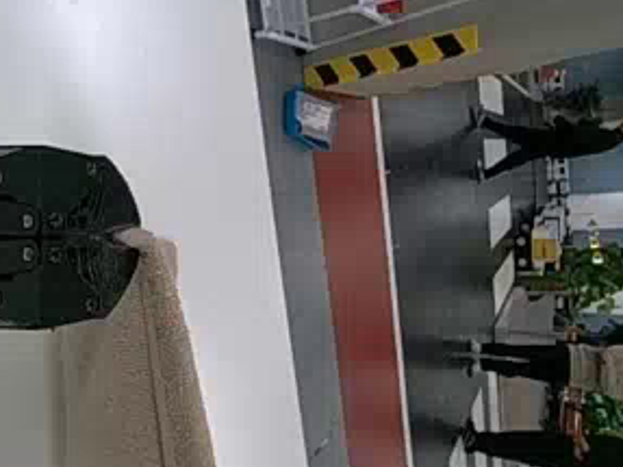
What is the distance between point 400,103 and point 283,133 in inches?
66.52

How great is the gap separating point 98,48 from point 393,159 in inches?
119.72

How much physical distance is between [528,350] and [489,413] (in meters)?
1.41

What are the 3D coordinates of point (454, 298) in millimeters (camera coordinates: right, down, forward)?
(1405, 642, 4673)

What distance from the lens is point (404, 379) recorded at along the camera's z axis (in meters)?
3.36

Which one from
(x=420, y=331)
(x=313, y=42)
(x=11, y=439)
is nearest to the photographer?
(x=11, y=439)

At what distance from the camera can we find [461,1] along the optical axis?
1.75 meters

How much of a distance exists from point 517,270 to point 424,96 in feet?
17.63

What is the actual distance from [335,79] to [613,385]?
3926 millimetres

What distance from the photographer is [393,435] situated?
10.245ft

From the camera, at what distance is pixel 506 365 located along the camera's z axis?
16.091 ft

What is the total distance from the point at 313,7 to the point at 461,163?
11.075 feet

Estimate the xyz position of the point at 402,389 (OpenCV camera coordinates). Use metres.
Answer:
(0.632, 1.091, 3.289)

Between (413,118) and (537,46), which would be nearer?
(537,46)

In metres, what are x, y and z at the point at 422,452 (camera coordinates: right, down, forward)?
(0.844, 1.681, 3.602)

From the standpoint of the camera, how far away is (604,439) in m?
4.19

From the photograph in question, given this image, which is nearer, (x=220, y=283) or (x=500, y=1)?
(x=220, y=283)

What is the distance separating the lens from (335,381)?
2443mm

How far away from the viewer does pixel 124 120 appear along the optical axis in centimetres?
42.7

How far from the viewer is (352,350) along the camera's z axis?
263.2 centimetres

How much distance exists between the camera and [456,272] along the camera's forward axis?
477.5cm

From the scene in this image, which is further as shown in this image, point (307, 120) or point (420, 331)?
point (420, 331)

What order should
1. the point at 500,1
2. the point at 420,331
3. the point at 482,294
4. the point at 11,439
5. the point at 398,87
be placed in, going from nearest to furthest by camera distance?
the point at 11,439 < the point at 500,1 < the point at 398,87 < the point at 420,331 < the point at 482,294
